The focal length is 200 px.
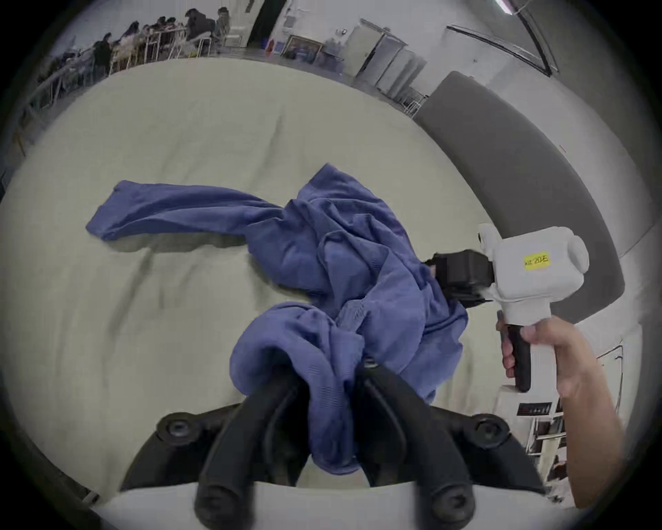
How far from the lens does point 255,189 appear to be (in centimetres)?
23.0

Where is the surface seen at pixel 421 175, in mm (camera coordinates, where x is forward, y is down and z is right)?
(494, -261, 263)

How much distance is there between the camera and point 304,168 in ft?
0.941

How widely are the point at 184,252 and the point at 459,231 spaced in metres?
0.559

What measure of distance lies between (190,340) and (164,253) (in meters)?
0.091

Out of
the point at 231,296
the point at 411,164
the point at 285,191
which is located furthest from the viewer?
the point at 411,164

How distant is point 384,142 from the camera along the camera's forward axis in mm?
497

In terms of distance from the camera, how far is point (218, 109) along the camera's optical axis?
27.7 cm

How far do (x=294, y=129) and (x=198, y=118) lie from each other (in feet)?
0.652

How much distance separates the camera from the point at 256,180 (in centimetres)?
23.7

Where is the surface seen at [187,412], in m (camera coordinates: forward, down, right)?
(0.104, 0.124, -0.121)

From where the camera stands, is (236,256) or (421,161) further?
(421,161)

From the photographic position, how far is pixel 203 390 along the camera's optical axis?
121 mm

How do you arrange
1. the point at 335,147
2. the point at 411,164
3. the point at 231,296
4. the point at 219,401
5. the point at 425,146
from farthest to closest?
1. the point at 425,146
2. the point at 411,164
3. the point at 335,147
4. the point at 231,296
5. the point at 219,401

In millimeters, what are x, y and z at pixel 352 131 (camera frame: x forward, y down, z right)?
(439, -354, 56)

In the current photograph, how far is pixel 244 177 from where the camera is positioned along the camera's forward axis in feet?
0.761

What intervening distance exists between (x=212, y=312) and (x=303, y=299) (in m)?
0.090

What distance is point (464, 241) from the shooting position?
0.430 metres

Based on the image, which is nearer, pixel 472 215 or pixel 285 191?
pixel 285 191

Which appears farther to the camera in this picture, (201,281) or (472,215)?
(472,215)

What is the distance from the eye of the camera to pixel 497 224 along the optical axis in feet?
2.160

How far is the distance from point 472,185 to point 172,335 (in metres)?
1.132

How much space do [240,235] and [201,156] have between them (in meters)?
0.157
